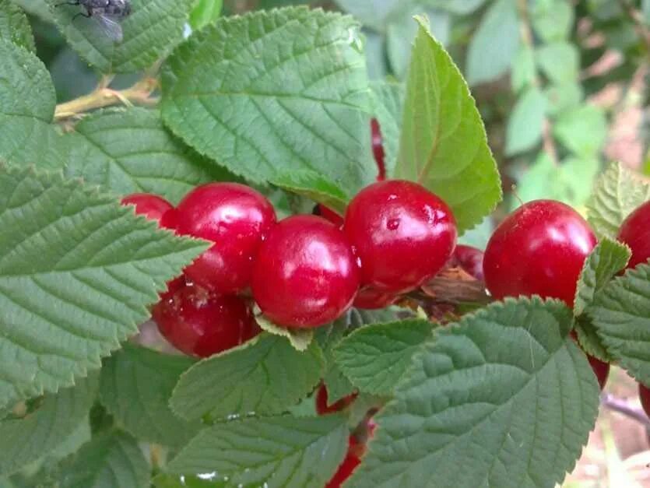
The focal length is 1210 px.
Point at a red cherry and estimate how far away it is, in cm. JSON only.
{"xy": [399, 234], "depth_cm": 15.1}
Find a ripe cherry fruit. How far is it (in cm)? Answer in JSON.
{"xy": [304, 272], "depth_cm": 14.7}
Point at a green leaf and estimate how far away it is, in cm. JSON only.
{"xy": [446, 135], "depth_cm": 16.0}
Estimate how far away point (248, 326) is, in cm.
16.3
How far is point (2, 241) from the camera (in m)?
0.138
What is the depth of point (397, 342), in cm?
15.6
